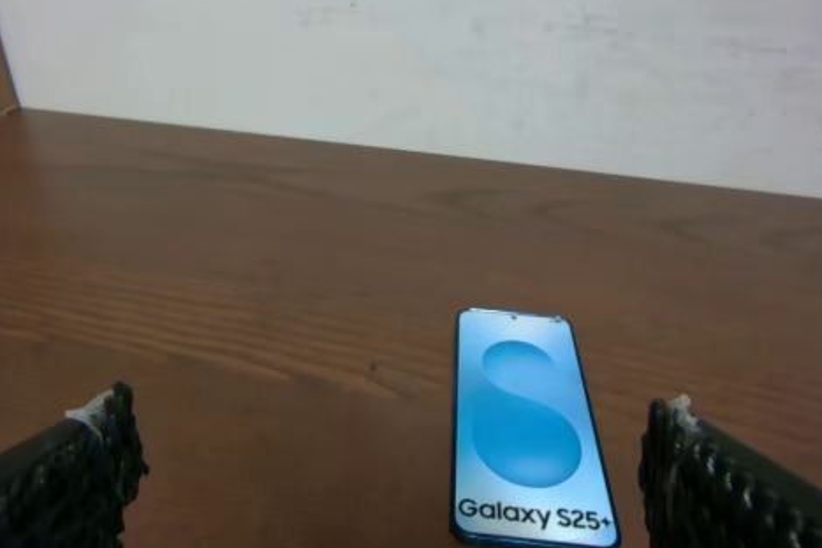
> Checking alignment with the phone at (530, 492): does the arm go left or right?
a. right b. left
a
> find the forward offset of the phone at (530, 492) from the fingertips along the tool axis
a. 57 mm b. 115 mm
b
